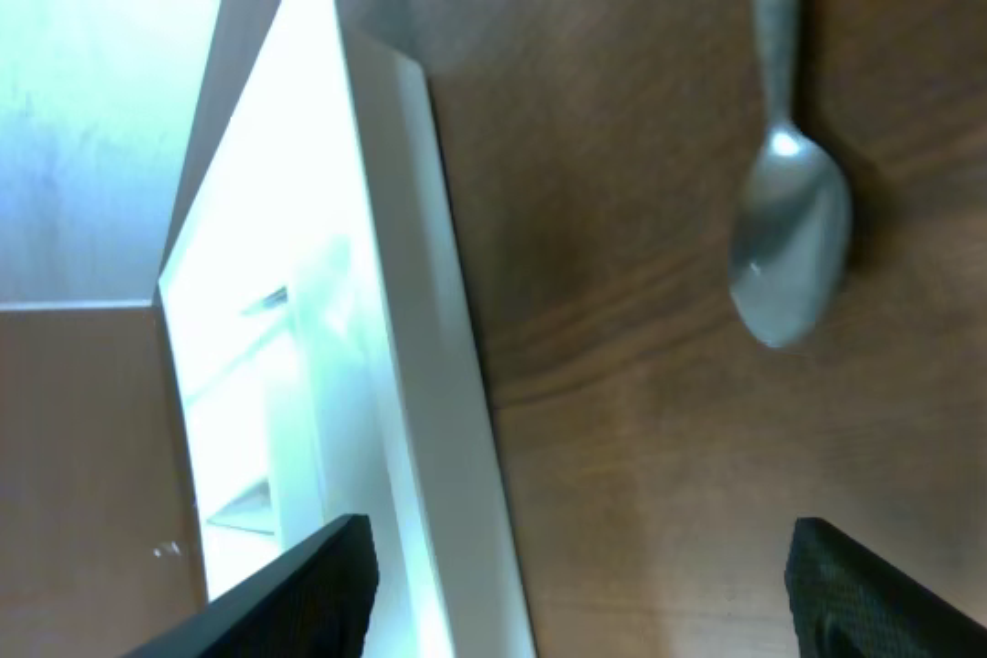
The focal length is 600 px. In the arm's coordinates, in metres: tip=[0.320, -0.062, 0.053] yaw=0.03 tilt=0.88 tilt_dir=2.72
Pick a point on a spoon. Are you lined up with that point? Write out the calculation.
Spoon: pixel (790, 231)
Spot straight below the gripper: (779, 461)
Error right in the picture ≈ 0.007 m
Error up in the picture ≈ 0.052 m
Picture right, in the arm's axes = (cos(yaw), sin(yaw)) = (cos(0.03), sin(0.03)) = (1.000, 0.030)
Picture up, in the arm's axes = (-sin(yaw), cos(yaw)) = (-0.030, 1.000)
Move = error right × picture right + error up × picture up = 0.007 × (1.000, 0.030) + 0.052 × (-0.030, 1.000) = (0.005, 0.052) m
Target = tip + move = (0.320, -0.062) + (0.005, 0.052) = (0.325, -0.010) m
Distance to move = √(0.005² + 0.052²) = 0.052 m
Lined up (within 0.02 m)? 0.052 ≥ 0.02, so no
